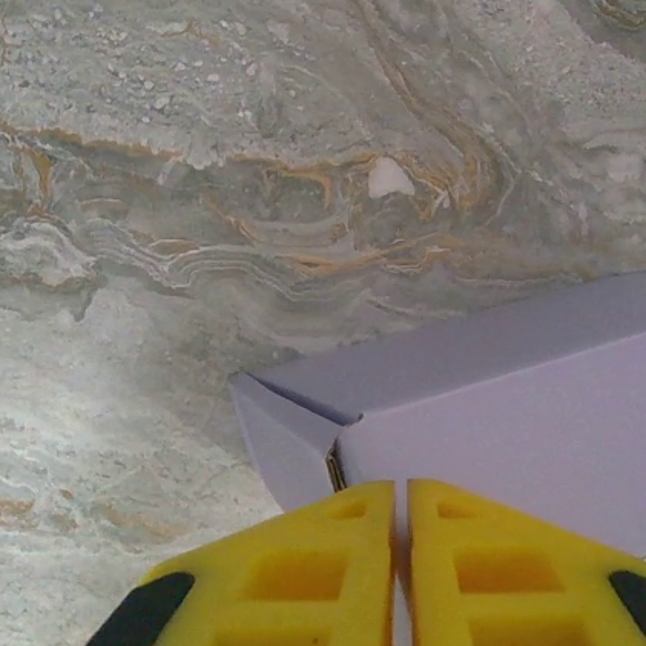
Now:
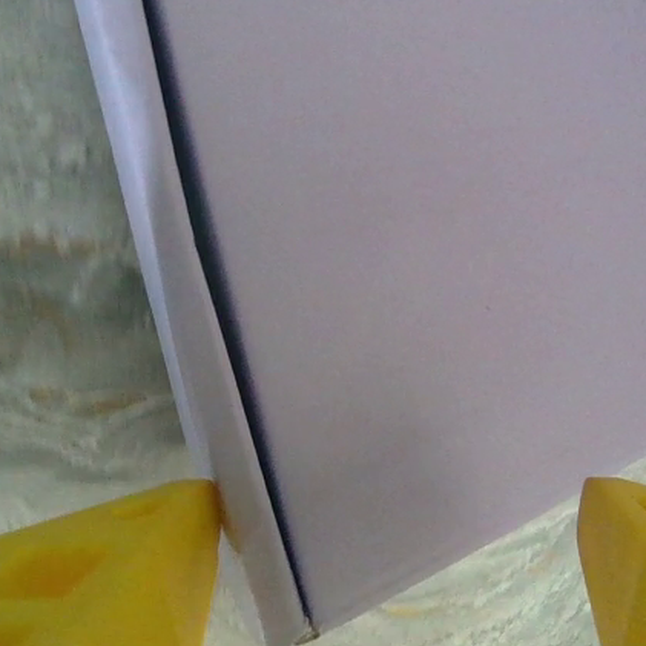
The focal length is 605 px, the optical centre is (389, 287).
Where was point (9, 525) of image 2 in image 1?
[117, 310]
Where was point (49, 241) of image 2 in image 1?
[148, 148]
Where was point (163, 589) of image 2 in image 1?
on the gripper
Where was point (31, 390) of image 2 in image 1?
[133, 231]
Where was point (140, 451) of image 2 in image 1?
[193, 279]
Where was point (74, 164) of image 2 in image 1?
[163, 107]
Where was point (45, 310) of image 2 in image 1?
[143, 186]
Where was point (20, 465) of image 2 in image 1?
[125, 275]
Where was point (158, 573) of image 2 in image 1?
on the gripper
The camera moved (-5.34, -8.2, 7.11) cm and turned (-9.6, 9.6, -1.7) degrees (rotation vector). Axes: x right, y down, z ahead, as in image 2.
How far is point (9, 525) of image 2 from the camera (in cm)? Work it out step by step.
Match in image 1: (117, 310)
Lens distortion: small
With the camera's turn undone = (117, 310) rotated by (9.6, -9.6, 1.7) degrees = (-19, 195)
Disparity in y = 195 − 525 = -330 px
Pixels from centre = 195 − 287 = -92 px
Depth = (focal length × move down − pixels from centre × move ahead) ÷ disparity = (605 × (-8.2) − (-92) × 7.11) ÷ (-330) = (-4961 − (-654.12)) ÷ (-330) = -4306.88 ÷ (-330) = 13.1 cm
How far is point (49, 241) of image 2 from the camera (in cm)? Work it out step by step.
Match in image 1: (148, 148)
Lens distortion: small
With the camera's turn undone = (148, 148) rotated by (9.6, -9.6, 1.7) degrees = (8, 7)
Disparity in y = 7 − 241 = -234 px
Pixels from centre = 7 − 287 = -280 px
Depth = (focal length × move down − pixels from centre × move ahead) ÷ disparity = (605 × (-8.2) − (-280) × 7.11) ÷ (-234) = (-4961 − (-1990.8)) ÷ (-234) = -2970.2 ÷ (-234) = 12.7 cm
